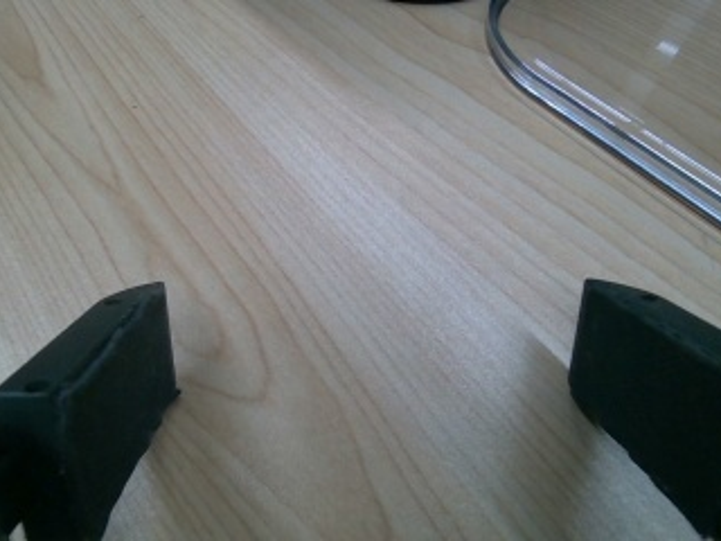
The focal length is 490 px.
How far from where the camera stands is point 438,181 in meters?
0.13

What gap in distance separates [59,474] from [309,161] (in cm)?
9.3

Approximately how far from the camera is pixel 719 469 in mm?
60

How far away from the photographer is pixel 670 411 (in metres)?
0.07

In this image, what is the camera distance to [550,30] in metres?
0.16

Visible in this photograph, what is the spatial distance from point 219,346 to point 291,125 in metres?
0.07

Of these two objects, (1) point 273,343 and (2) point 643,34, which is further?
(2) point 643,34

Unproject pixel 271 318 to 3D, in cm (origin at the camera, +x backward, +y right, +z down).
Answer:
(-10.6, -1.9, 1.1)

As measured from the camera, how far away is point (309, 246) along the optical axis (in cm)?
11.5

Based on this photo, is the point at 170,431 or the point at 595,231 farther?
the point at 595,231

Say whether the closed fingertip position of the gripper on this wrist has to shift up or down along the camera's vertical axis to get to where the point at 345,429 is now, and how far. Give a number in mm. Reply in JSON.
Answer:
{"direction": "down", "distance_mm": 25}

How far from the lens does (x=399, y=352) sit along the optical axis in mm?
104

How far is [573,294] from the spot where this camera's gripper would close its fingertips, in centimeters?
4.6

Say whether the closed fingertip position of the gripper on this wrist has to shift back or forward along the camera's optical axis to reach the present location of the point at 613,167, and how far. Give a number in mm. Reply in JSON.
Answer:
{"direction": "forward", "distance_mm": 19}

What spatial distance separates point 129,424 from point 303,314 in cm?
4.6

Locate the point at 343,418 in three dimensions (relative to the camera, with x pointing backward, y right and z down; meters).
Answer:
(-0.096, -0.003, 0.029)

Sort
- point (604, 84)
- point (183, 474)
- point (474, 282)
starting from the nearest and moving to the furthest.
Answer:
point (183, 474) < point (474, 282) < point (604, 84)

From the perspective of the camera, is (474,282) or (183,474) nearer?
(183,474)

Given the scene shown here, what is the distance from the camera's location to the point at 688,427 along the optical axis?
0.07 meters

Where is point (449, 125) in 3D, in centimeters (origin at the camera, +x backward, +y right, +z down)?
(-13.6, 2.4, -4.0)

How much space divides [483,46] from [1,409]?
0.15 meters

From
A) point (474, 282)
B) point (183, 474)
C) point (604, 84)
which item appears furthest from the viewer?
point (604, 84)

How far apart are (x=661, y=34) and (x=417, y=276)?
11.9 cm

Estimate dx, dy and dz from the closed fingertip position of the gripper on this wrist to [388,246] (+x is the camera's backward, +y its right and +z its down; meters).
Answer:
(-0.003, 0.005, -0.012)

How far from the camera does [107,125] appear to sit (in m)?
0.13

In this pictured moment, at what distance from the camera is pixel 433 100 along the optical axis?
141 millimetres
